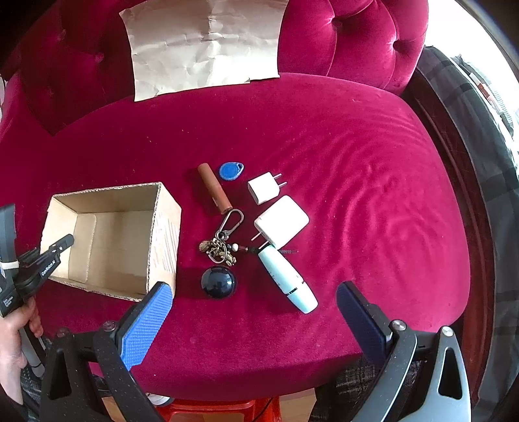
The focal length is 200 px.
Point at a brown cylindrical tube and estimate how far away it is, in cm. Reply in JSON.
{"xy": [214, 189], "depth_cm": 24.1}
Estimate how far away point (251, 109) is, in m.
0.296
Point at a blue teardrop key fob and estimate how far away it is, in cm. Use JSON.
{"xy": [231, 170], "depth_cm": 25.8}
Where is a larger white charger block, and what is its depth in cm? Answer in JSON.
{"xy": [281, 221], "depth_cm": 22.2}
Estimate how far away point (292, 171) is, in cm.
26.6
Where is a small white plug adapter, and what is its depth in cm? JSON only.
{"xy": [264, 187], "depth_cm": 23.2}
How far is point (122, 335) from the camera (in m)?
0.058
